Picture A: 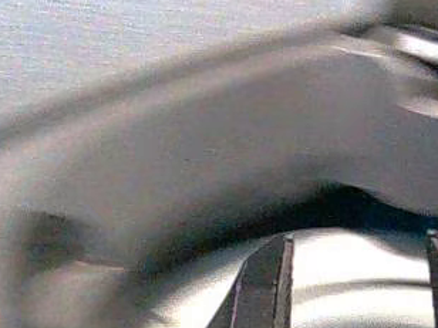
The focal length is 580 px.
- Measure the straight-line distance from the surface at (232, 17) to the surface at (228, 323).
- 40.2 centimetres.
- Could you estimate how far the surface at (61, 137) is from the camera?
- 23.0 centimetres.
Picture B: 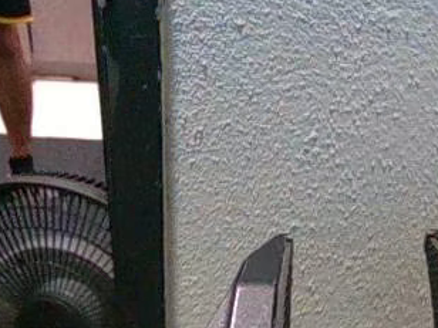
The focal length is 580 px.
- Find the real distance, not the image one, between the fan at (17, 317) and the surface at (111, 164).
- 45.4 centimetres.
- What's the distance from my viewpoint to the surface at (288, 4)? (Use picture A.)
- 48.2 centimetres.
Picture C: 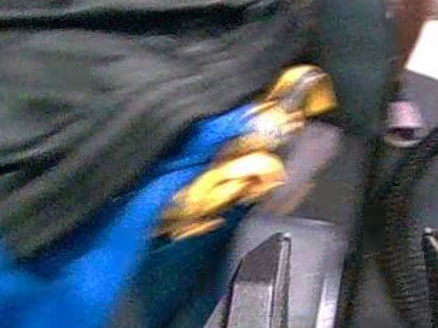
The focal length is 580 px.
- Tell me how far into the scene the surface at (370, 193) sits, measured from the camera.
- 57.9 centimetres.
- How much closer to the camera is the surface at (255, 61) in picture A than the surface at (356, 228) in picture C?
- 29.0 centimetres.
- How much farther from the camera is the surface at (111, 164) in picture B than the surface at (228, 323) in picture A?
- 16.8 centimetres.
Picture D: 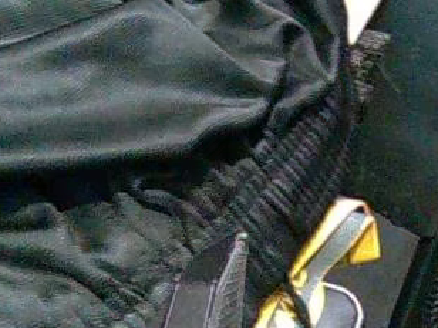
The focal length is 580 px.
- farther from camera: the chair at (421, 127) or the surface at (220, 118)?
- The chair at (421, 127).
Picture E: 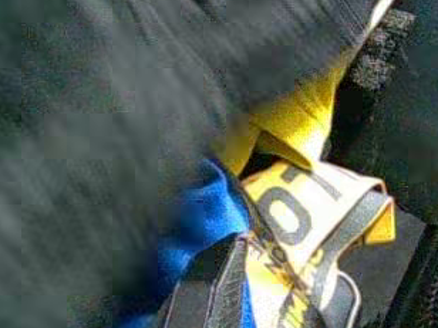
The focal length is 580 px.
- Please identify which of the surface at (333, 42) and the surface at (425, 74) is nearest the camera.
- The surface at (333, 42).
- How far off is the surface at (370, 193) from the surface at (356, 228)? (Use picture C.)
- 3.9 centimetres.
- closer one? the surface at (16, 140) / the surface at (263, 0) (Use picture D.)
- The surface at (16, 140).
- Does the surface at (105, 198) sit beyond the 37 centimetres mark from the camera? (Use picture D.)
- No.
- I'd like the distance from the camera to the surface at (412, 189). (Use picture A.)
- 33.8 centimetres.
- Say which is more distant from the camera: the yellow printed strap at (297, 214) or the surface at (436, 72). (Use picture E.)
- The surface at (436, 72).
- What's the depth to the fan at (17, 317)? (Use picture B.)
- 63.8 centimetres.
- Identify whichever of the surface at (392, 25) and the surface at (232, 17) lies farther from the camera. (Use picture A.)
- The surface at (232, 17).
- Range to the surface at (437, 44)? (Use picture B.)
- 22.1 centimetres.
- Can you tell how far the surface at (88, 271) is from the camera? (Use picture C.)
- 26.0 centimetres.
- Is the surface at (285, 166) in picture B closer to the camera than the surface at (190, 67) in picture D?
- No.
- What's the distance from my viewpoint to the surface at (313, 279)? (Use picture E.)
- 18.8 centimetres.
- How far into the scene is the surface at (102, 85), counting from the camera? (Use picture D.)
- 15.8 centimetres.
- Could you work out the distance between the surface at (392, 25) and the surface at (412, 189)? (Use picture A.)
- 10.5 centimetres.
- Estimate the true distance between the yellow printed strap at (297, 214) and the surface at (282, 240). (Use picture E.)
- 1.3 centimetres.
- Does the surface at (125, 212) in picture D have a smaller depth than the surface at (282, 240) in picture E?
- Yes.
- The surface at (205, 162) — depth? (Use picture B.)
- 24.8 centimetres.
